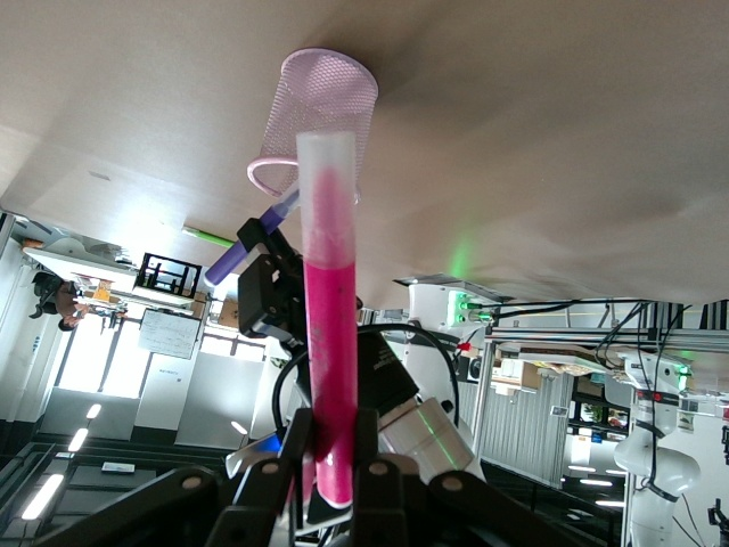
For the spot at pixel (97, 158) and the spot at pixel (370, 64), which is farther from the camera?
The spot at pixel (97, 158).

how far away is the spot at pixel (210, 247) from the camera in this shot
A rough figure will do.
1130 millimeters.

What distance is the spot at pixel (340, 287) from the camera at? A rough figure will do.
125 millimeters.

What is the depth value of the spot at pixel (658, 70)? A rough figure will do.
289 millimeters.

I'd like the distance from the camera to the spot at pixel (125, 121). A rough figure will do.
513 millimeters.

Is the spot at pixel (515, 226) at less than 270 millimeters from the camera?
No.

